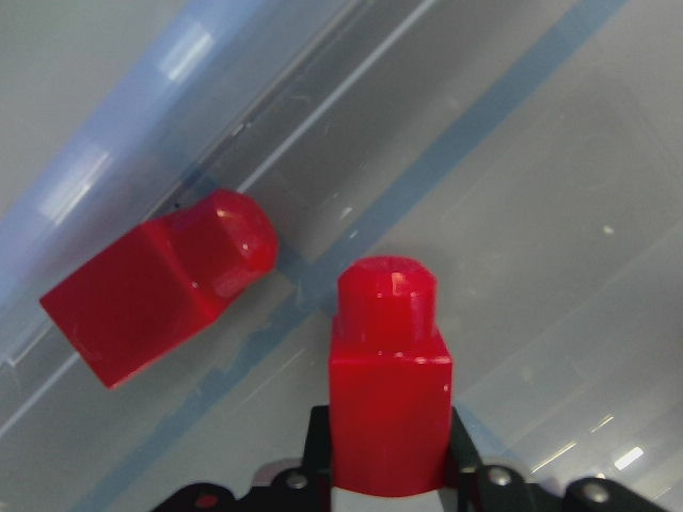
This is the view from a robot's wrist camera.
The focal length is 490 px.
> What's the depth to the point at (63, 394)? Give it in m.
about 0.175 metres
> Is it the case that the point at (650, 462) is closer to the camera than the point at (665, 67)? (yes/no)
no
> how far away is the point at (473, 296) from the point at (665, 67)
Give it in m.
about 0.085 metres
